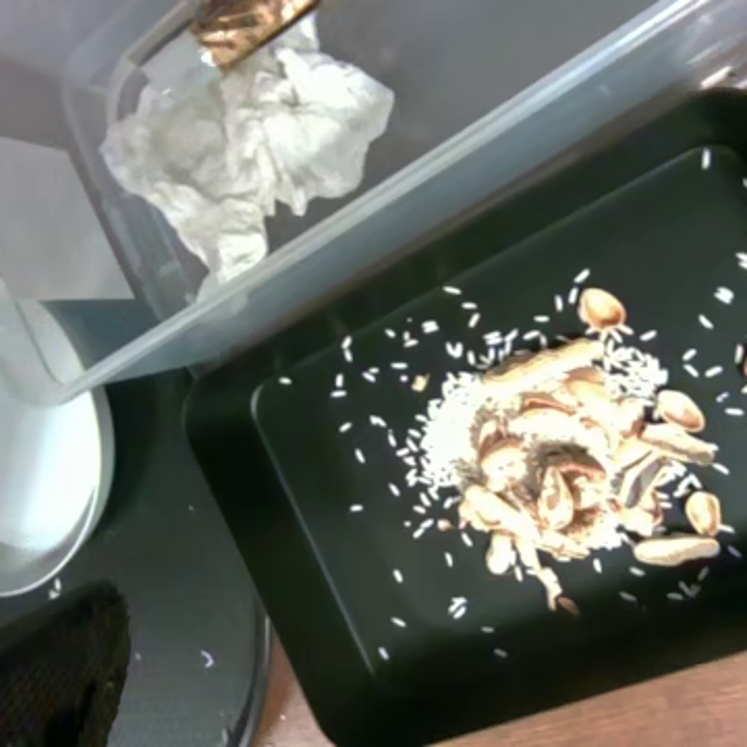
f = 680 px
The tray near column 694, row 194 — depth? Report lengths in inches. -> roughly 10.7 inches
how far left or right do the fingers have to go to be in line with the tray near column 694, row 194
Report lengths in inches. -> right: 3.9 inches
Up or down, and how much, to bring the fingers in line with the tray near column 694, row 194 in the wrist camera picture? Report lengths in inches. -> up: 0.9 inches
